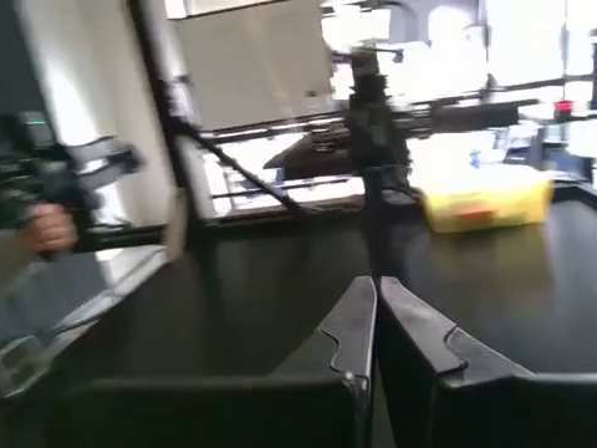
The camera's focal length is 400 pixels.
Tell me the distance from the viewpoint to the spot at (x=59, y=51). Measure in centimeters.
Maybe 240.1 cm.
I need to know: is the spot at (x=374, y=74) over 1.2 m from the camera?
No
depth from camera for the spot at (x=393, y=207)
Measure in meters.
It's 0.742 m away.
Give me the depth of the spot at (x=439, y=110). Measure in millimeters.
Somewhere near 1058 mm.
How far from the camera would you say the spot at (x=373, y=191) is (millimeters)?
That's 742 mm.
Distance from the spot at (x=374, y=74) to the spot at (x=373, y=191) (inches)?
9.2 in or so.
